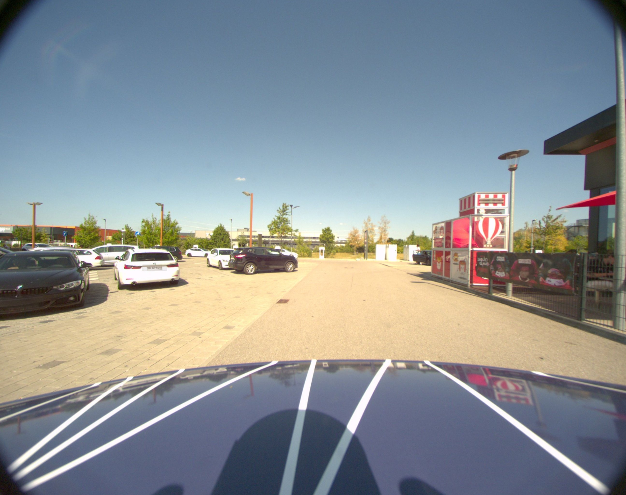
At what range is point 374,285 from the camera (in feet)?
31.6

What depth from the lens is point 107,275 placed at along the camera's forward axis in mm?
12353

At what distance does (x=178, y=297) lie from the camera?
7.23 meters

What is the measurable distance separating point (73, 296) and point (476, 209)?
13280 millimetres

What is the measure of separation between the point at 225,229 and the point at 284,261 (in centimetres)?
3285

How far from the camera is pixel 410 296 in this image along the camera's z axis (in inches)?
292

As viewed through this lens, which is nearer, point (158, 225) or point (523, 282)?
point (523, 282)

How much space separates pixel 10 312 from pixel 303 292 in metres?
6.87

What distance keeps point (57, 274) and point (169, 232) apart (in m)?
20.6

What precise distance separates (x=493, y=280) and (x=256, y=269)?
417 inches

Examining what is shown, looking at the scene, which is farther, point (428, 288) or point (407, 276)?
point (407, 276)

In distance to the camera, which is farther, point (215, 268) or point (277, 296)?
point (215, 268)

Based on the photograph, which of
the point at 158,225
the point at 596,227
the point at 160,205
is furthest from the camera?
the point at 158,225

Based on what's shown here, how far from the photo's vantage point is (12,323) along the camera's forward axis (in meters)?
4.73

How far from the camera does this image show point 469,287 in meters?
7.54

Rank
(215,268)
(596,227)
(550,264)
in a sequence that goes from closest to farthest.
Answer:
(550,264) < (596,227) < (215,268)

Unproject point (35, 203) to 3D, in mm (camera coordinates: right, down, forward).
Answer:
(-29290, -4885, 23121)

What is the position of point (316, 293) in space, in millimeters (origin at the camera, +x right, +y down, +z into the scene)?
(73, 1602, 8121)

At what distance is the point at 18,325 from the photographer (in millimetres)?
4689

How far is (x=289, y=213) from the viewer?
23.5m

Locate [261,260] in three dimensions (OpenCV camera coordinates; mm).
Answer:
(-3035, 623, 12662)

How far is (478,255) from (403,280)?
3.76 m

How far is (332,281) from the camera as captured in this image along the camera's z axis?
1077 cm
